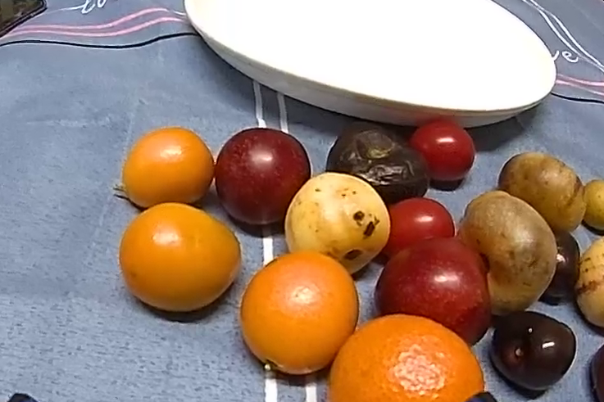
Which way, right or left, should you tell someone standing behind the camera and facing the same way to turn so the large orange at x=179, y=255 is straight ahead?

left

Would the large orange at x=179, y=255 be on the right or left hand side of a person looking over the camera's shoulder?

left

